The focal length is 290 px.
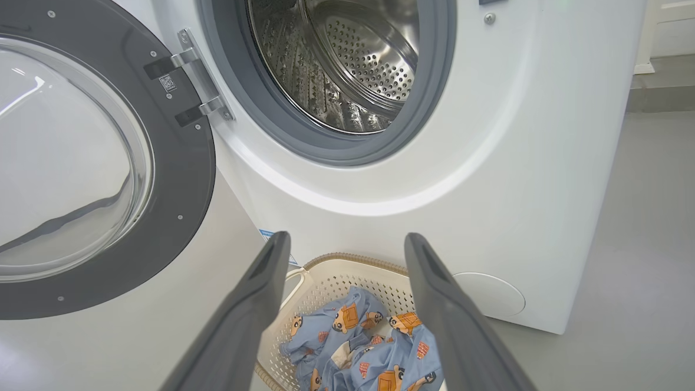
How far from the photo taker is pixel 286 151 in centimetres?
48.9

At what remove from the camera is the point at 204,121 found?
473mm

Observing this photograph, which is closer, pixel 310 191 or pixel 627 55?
pixel 627 55

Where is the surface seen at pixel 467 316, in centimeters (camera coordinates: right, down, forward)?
(2.9, 2.9, 6.9)

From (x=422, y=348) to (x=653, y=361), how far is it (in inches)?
13.10

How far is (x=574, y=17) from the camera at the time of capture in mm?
214

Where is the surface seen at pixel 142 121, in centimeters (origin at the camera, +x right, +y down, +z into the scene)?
(-29.5, -10.7, 41.0)

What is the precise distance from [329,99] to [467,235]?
0.481m

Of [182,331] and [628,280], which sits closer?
[628,280]

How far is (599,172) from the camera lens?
10.45 inches

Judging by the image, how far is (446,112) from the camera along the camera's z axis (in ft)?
1.061

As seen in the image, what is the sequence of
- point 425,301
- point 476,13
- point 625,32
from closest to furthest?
1. point 425,301
2. point 625,32
3. point 476,13

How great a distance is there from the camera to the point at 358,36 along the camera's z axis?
68.5 centimetres

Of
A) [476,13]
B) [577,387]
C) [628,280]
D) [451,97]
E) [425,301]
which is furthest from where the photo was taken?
[628,280]

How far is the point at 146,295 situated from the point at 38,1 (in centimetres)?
76.0

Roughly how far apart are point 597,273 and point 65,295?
880mm

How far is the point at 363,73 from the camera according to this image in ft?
2.373

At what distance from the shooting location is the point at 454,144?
0.337 metres

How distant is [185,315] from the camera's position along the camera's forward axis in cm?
70.9

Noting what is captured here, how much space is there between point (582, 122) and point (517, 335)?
1.191ft

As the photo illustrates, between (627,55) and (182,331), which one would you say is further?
(182,331)

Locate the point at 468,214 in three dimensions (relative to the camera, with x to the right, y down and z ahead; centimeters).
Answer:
(15.0, 2.4, 36.2)

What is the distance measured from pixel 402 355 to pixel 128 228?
17.69 inches
